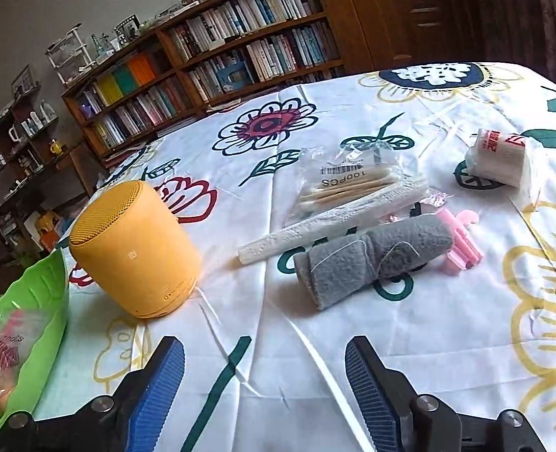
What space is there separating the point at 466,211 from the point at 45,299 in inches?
16.04

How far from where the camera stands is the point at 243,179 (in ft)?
1.008

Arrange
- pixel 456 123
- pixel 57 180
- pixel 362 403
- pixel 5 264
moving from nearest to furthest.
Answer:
pixel 362 403, pixel 456 123, pixel 57 180, pixel 5 264

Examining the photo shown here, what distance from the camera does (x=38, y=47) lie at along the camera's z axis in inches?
57.63

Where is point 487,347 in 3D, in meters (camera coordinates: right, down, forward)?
(0.101, 0.054, 0.117)

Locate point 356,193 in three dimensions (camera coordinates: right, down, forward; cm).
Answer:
(5.7, -2.4, 22.4)

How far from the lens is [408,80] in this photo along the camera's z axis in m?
0.373

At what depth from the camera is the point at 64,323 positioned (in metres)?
0.221

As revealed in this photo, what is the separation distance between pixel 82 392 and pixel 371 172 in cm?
27.2

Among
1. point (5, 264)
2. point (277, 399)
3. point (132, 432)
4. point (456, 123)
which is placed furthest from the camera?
point (5, 264)

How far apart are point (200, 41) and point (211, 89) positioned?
27.9 cm

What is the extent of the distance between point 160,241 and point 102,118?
1965mm

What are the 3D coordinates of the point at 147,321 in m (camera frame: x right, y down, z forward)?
(-0.096, 0.069, 0.209)

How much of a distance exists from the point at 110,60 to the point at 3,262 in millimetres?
3135

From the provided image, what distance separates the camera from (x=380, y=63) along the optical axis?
1472 mm

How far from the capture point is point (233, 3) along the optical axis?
125.1 centimetres

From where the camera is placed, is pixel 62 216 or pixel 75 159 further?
pixel 62 216

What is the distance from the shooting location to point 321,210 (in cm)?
23.2

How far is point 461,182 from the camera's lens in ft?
0.668

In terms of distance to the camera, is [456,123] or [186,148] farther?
[186,148]

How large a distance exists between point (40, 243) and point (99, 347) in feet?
9.380

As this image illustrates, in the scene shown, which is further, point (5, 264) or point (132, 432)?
point (5, 264)

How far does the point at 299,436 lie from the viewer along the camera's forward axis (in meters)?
0.119
